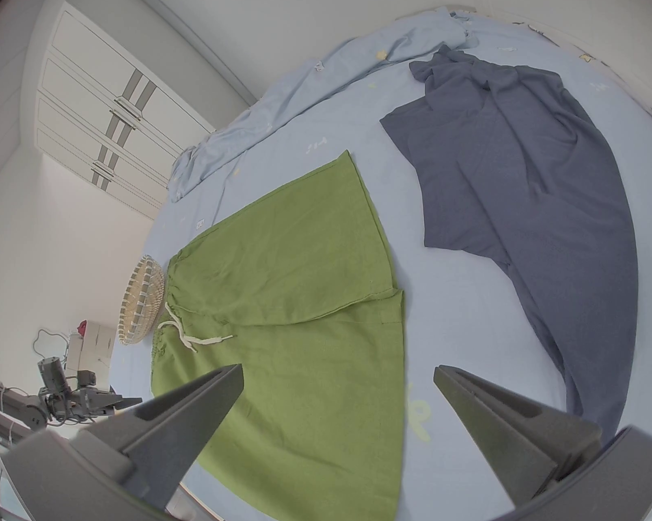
> Where along the depth axis is point 145,299, counting from the camera? (in cm) No need to be exact. Spell it out.
forty-two centimetres
> Which one is more distant from the lens: point 368,181 or point 221,262?
point 221,262
> Camera-to-point 465,189 range? (in cm) No need to be exact. Spell it out.
nineteen centimetres
